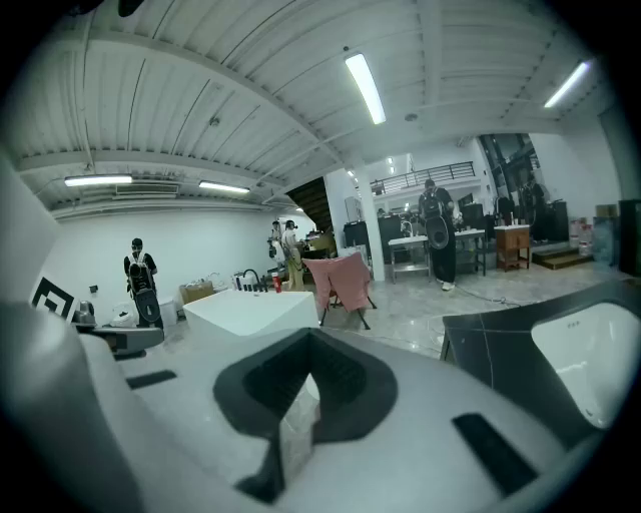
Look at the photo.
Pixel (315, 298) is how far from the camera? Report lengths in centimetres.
272.6 cm
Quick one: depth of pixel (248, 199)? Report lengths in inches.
167.2 in
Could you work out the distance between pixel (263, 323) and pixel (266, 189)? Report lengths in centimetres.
403.0 cm
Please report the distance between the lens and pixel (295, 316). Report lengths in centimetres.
108.3 cm
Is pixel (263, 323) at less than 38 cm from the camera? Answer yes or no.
no
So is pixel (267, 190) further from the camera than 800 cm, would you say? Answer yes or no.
no
